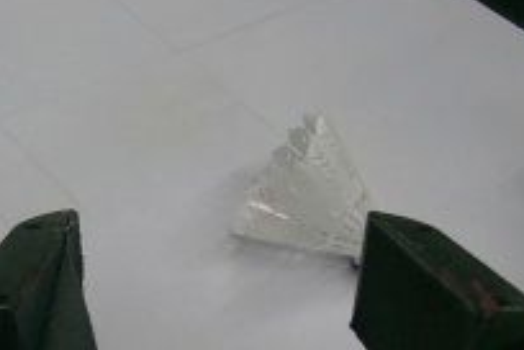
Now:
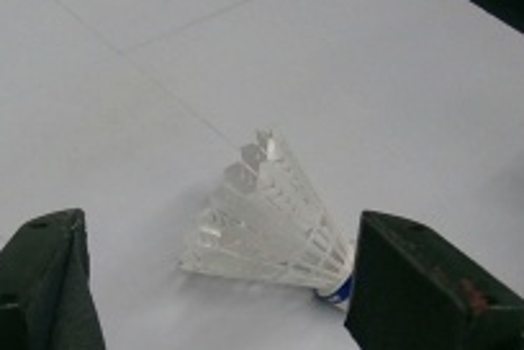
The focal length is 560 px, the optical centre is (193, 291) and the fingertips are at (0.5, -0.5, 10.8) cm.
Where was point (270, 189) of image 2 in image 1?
[318, 159]
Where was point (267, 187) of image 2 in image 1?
[315, 157]
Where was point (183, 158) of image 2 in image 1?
[234, 142]
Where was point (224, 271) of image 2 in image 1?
[272, 238]
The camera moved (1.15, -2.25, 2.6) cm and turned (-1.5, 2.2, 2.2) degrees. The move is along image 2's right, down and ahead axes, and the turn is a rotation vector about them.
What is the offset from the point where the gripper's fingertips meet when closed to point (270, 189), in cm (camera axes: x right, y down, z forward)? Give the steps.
In image 1: (318, 159)
Lens distortion: small
Corrected for the turn = (318, 159) rotated by (1.5, -2.2, -2.2) degrees = (291, 140)
Disparity in y = 140 - 189 = -49 px
Pixels from centre = 140 - 291 = -151 px
Depth = (focal length · move down - pixels from centre · move ahead) / disparity = (560 · (-2.25) - (-151) · 2.6) / (-49) = (-1260 - (-392.6)) / (-49) = -867.4 / (-49) = 17.7 cm
Right of the camera = (x - centre x) · depth / focal length = (270 - 193) · 17.7 / 560 = 2.4 cm
Down from the camera = (y - centre y) · depth / focal length = (189 - 291) · 17.7 / 560 = -3.2 cm
Offset = (right, down, depth) - fingertips = (2.4, -3.2, 17.7) - (0.5, -0.5, 10.8) = (1.9, -2.7, 6.9) cm
Would closing now pinch that exact spot? no
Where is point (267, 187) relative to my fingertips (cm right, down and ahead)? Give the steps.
In image 1: (315, 157)
Lens distortion: small
Corrected for the turn = (315, 157) rotated by (1.5, -2.2, -2.2) degrees = (288, 138)
Disparity in y = 138 - 187 = -49 px
Pixels from centre = 138 - 291 = -153 px
Depth = (focal length · move down - pixels from centre · move ahead) / disparity = (560 · (-2.25) - (-153) · 2.6) / (-49) = (-1260 - (-397.8)) / (-49) = -862.2 / (-49) = 17.6 cm
Right of the camera = (x - centre x) · depth / focal length = (267 - 193) · 17.6 / 560 = 2.3 cm
Down from the camera = (y - centre y) · depth / focal length = (187 - 291) · 17.6 / 560 = -3.3 cm
Offset = (right, down, depth) - fingertips = (2.3, -3.3, 17.6) - (0.5, -0.5, 10.8) = (1.8, -2.8, 6.8) cm
Would closing now pinch that exact spot? no
